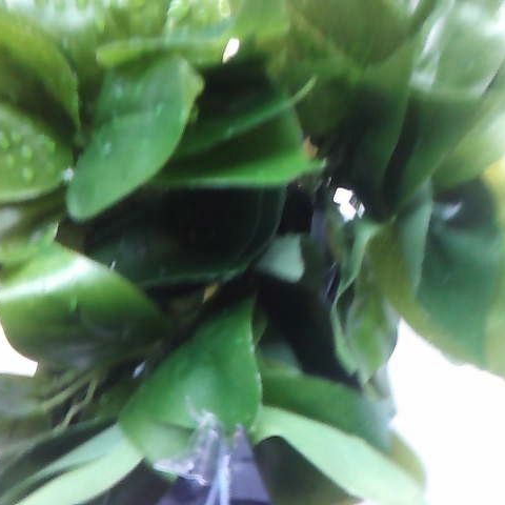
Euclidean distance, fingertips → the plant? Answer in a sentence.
The separation between the fingertips and the plant measures 62 mm.
